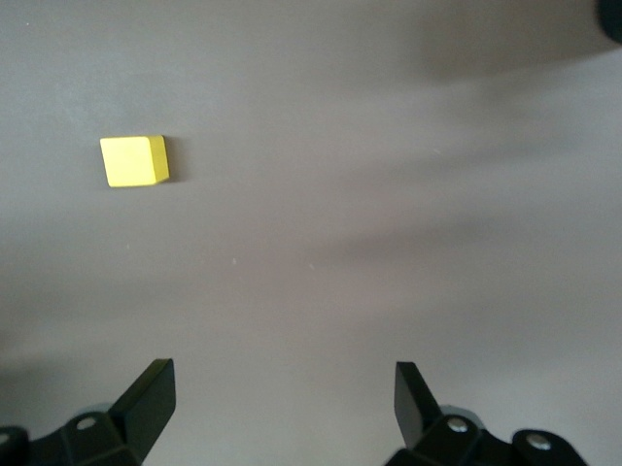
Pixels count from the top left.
which is nearer, pixel <314, 429> or pixel <167, 80> Answer: Pixel <167, 80>.
Report the depth value at pixel <563, 233>. Answer: 48.9cm.
Given 25cm, is pixel <594, 39> nearer the camera than that? Write 1 for yes and 0 for no. Answer: 0
Is the separation between pixel <206, 130> and the camera under 93cm? Write 1 for yes and 0 for no. Answer: 1
What's the distance from my viewpoint to pixel <18, 296>? Answer: 46.6cm.
Give me the range from the camera to pixel <343, 29>. Answer: 40.8cm.
How far is pixel <18, 296> located from pixel <594, 39>? Answer: 75.4cm.
How far would I have to move to get from pixel <343, 29> to pixel <167, 80> in a straight line? Answer: 20.1cm.
